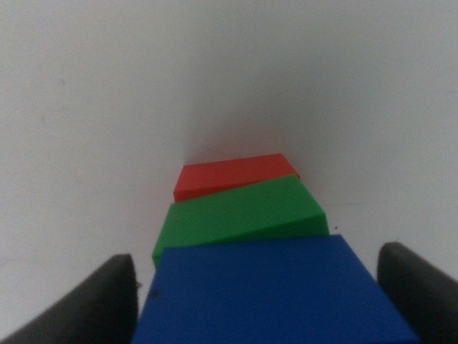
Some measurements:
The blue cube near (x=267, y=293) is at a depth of 98 millimeters.
